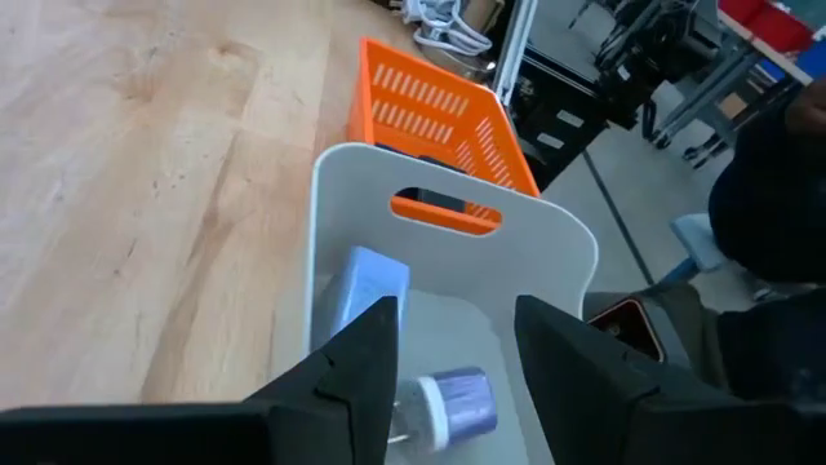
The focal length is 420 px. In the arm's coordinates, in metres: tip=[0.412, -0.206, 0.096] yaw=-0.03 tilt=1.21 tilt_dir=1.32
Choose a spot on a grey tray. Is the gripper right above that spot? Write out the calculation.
Grey tray: at (558, 233)
Where the gripper would land: (326, 434)
Offset right in the picture ≈ 0.069 m
Offset up in the picture ≈ 0.074 m
Picture right, in the arm's axes = (cos(yaw), sin(yaw)) = (cos(-0.03), sin(-0.03)) = (1.000, -0.030)
Picture up, in the arm's axes = (-sin(yaw), cos(yaw)) = (0.030, 1.000)
Move = offset right × picture right + offset up × picture up = 0.069 × (1.000, -0.030) + 0.074 × (0.030, 1.000) = (0.071, 0.072) m
New position = tip + move = (0.412, -0.206) + (0.071, 0.072) = (0.483, -0.134) m
Length of the move = √(0.071² + 0.072²) = 0.101 m
Lined up (within 0.02 m)? 0.101 ≥ 0.02, so no
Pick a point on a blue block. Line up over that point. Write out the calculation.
Blue block: at (364, 291)
Where the gripper would land: (326, 434)
Offset right in the picture ≈ -0.007 m, ignoring height (the point only appears right of the landing spot because of the viewpoint)
Offset up in the picture ≈ 0.038 m
Picture right, in the arm's axes = (cos(yaw), sin(yaw)) = (cos(-0.03), sin(-0.03)) = (1.000, -0.030)
Picture up, in the arm's axes = (-sin(yaw), cos(yaw)) = (0.030, 1.000)
Move = offset right × picture right + offset up × picture up = -0.007 × (1.000, -0.030) + 0.038 × (0.030, 1.000) = (-0.006, 0.038) m
New position = tip + move = (0.412, -0.206) + (-0.006, 0.038) = (0.406, -0.168) m
Length of the move = √((-0.006)² + 0.038²) = 0.038 m
Lined up before the move (within 0.02 m)? 0.038 ≥ 0.02, so no
